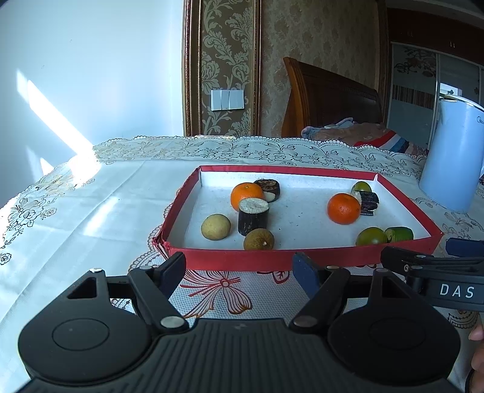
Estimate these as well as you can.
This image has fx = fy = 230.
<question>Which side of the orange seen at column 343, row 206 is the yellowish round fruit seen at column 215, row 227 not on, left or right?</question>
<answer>right</answer>
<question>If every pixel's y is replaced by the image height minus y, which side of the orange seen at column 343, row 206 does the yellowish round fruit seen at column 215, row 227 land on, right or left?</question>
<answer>left</answer>
